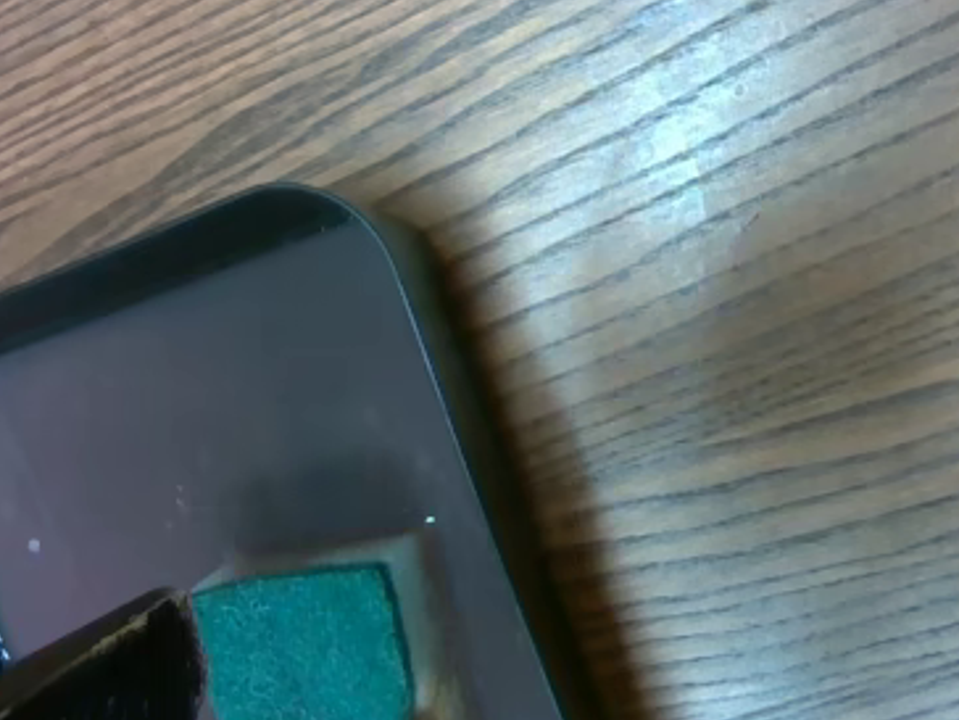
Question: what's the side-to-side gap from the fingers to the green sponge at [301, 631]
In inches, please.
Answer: Left 2.9 in

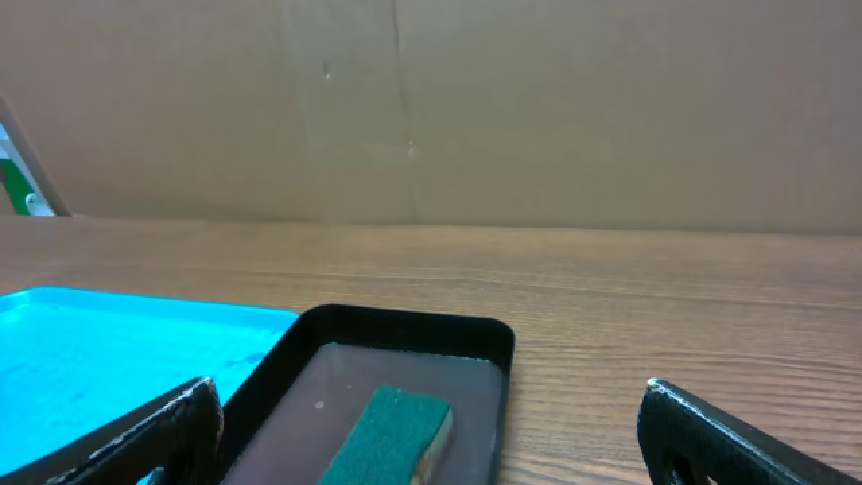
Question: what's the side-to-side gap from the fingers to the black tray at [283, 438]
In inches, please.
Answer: Left 4.1 in

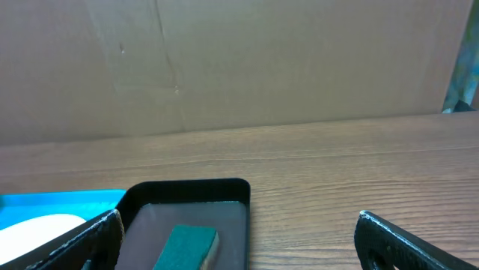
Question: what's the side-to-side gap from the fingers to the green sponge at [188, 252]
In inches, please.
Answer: Left 2.1 in

